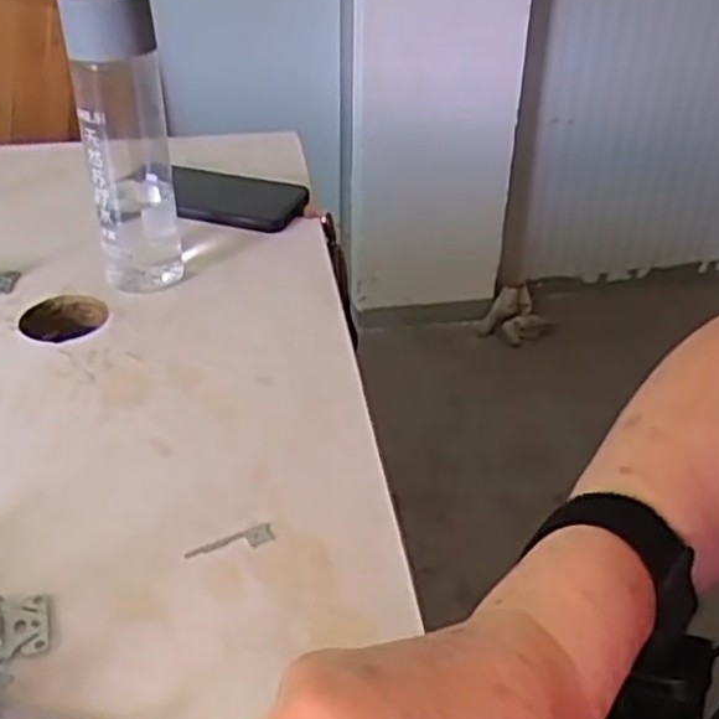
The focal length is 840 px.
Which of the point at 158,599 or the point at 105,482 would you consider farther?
the point at 105,482

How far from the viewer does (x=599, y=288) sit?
1834 millimetres

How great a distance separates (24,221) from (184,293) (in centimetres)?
18.5

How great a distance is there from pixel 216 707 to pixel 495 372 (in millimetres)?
1372

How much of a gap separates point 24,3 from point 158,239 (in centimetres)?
90.1

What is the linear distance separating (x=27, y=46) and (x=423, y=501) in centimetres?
98.2

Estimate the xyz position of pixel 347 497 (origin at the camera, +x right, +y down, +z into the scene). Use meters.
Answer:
(-0.006, 0.070, 0.431)

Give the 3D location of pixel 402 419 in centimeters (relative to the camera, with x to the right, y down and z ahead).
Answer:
(7.9, 11.0, 155.7)

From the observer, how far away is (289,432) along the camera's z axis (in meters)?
0.481

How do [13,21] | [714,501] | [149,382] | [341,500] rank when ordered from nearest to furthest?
[714,501] → [341,500] → [149,382] → [13,21]

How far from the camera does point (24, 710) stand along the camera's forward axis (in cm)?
33.8

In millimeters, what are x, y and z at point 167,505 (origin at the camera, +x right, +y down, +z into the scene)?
(-98, 75, 434)

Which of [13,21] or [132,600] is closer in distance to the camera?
[132,600]

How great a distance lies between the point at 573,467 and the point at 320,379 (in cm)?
105.9

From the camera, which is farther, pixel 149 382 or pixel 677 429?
pixel 149 382

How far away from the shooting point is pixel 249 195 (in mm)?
750

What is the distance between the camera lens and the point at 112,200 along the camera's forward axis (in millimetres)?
565

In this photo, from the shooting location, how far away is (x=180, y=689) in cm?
35.3

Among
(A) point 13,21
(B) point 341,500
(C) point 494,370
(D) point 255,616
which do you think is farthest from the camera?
(C) point 494,370

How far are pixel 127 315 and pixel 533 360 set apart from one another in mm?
1247

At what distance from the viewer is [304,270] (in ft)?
2.026

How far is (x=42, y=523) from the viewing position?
0.423 m

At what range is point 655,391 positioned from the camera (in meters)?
0.360
